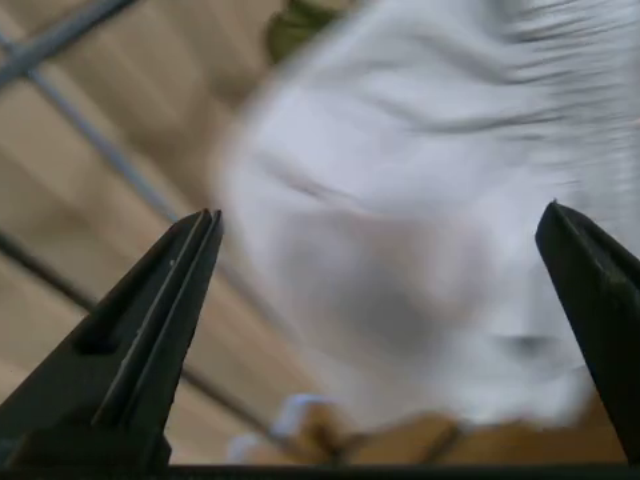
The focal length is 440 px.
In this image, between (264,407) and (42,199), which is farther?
(264,407)

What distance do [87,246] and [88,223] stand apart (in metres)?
0.043

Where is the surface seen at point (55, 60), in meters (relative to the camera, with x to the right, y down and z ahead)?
(-0.334, -0.227, 0.564)

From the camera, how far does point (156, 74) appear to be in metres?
0.621

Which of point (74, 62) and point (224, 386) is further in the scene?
point (224, 386)

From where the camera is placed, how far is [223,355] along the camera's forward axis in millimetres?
1008

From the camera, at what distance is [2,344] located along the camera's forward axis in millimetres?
785

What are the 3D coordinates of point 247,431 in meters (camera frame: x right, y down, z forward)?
(-0.192, 0.514, 1.170)

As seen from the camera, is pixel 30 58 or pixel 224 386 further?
pixel 224 386

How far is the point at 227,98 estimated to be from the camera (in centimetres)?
68.7

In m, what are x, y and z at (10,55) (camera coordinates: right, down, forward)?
(-0.371, -0.222, 0.538)

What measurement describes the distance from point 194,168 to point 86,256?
0.782 feet

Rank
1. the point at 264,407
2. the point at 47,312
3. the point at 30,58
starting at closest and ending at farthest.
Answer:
the point at 30,58
the point at 47,312
the point at 264,407

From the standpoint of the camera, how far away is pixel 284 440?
1217 millimetres

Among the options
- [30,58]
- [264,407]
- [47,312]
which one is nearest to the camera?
[30,58]

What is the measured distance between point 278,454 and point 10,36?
3.595 feet

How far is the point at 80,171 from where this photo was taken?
67.1 cm

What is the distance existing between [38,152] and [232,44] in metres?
0.313

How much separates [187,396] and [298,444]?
0.371 metres

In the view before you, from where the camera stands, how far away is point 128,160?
0.684 metres

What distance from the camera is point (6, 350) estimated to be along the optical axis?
31.22 inches

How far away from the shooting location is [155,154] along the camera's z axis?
27.04 inches

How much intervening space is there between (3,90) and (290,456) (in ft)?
3.450
